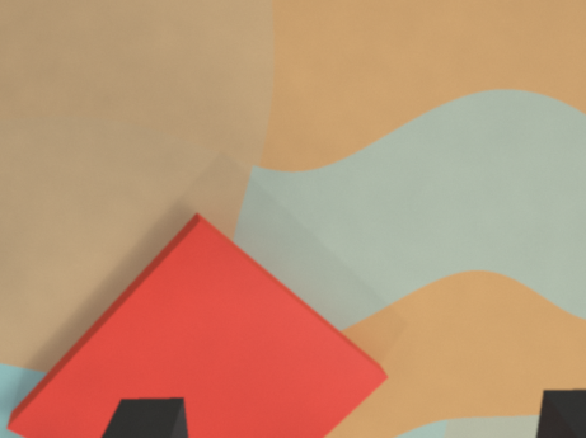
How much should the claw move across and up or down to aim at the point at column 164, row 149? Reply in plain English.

Shift 1.7 inches to the left and 1.8 inches up.

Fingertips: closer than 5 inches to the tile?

Yes

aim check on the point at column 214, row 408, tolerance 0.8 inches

No

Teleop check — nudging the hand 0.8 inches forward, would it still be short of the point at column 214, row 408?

Yes

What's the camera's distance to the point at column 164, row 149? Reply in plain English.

The point at column 164, row 149 sits about 5.3 inches away.

